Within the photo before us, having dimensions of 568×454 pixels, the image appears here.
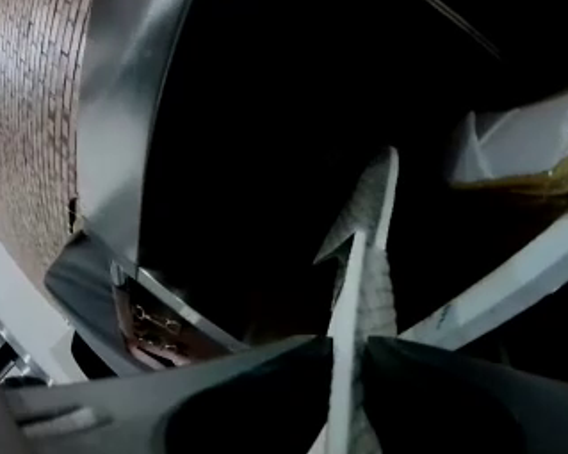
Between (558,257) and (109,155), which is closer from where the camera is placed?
(558,257)

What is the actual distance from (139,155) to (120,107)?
0.031 metres

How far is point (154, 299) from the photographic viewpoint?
1.038ft

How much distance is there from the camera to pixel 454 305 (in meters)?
0.174

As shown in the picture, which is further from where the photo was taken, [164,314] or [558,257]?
[164,314]

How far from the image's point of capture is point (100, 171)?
0.617 feet

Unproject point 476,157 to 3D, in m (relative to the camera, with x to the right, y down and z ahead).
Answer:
(0.177, -0.065, 0.204)

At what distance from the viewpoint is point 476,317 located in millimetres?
155

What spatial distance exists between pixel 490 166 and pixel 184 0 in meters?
0.244

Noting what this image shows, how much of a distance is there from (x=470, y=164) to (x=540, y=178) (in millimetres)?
93

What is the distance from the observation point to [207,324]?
244mm

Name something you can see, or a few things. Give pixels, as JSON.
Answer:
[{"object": "slipper", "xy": [362, 259]}, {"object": "cart", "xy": [125, 18]}]

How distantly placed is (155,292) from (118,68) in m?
0.189

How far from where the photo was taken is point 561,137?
108mm

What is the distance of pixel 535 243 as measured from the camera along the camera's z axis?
124 millimetres

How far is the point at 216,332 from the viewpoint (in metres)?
0.244

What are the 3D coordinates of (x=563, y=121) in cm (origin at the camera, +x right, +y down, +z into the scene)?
(17.6, -6.7, 10.6)

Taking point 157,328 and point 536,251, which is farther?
point 157,328
